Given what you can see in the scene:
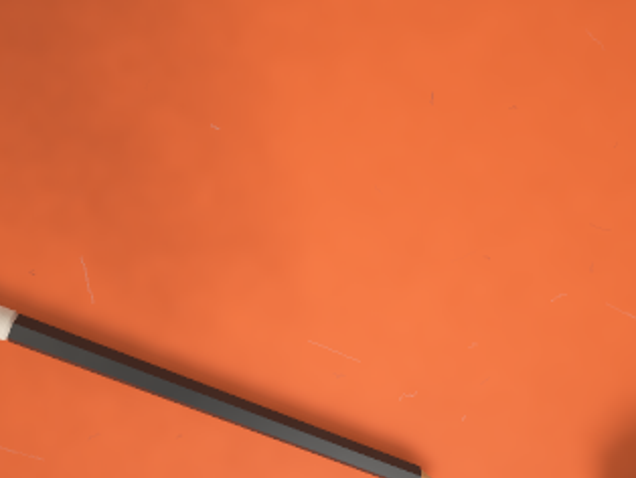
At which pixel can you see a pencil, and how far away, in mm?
(179, 389), 166 mm

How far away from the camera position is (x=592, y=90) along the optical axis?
19.3 cm

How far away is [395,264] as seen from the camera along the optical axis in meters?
0.184

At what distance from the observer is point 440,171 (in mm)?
185

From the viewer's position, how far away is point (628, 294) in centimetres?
20.0

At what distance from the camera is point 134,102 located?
167 mm

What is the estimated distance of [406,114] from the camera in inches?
7.15

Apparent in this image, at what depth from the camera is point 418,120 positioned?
182 millimetres
